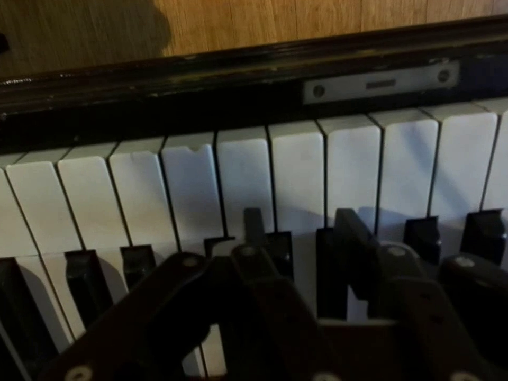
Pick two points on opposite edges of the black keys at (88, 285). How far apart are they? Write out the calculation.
Physical size ≈ 1.7 cm
Edges: (71, 292), (105, 280)
Apparent size = sqrt((105 - 71)^2 + (292 - 280)^2) = 36 px
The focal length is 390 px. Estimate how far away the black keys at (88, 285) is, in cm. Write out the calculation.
Depth = focal length * physical size / apparent size = 390 * 1.7 / 36 = 18.4 cm
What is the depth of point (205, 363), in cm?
23.5
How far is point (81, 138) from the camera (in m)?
0.19
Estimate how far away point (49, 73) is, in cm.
23.2
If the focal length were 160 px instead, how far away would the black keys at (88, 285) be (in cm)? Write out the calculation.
Depth = focal length * physical size / apparent size = 160 * 1.7 / 36 = 7.6 cm
